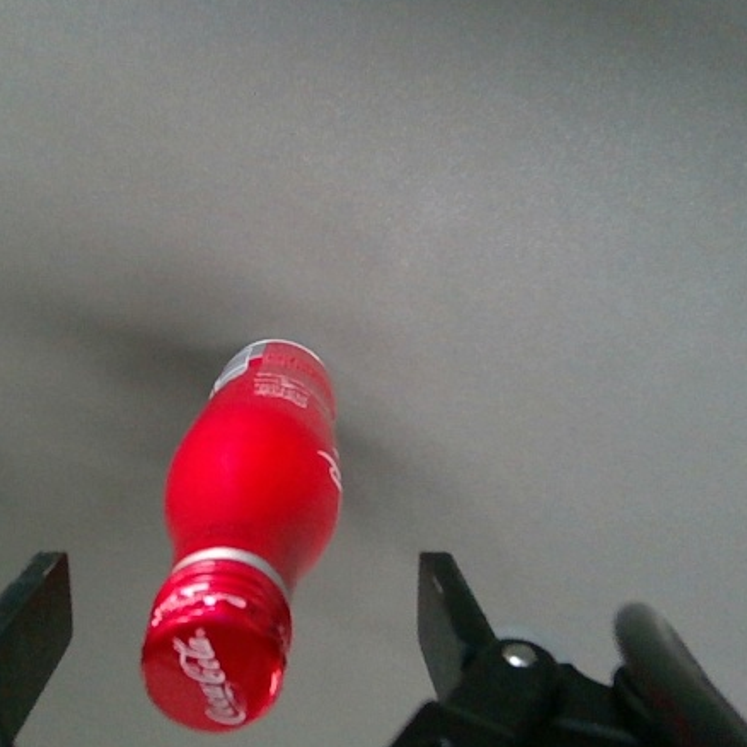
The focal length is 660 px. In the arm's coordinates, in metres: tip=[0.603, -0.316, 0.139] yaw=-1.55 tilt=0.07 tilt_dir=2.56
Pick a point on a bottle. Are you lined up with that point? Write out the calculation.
Bottle: pixel (254, 480)
Going straight down, the gripper lands at: (235, 569)
Error right in the image ≈ 0.004 m
Error up in the image ≈ 0.021 m
Image right, in the arm's axes = (cos(yaw), sin(yaw)) = (cos(-1.55), sin(-1.55)) = (0.021, -1.000)
Image up, in the arm's axes = (-sin(yaw), cos(yaw)) = (1.000, 0.021)
Move = error right × image right + error up × image up = 0.004 × (0.021, -1.000) + 0.021 × (1.000, 0.021) = (0.021, -0.004) m
Goal = tip + move = (0.603, -0.316) + (0.021, -0.004) = (0.624, -0.320) m
Distance to move = √(0.021² + (-0.004)²) = 0.021 m
Lined up (within 0.02 m)? 0.021 ≥ 0.02, so no
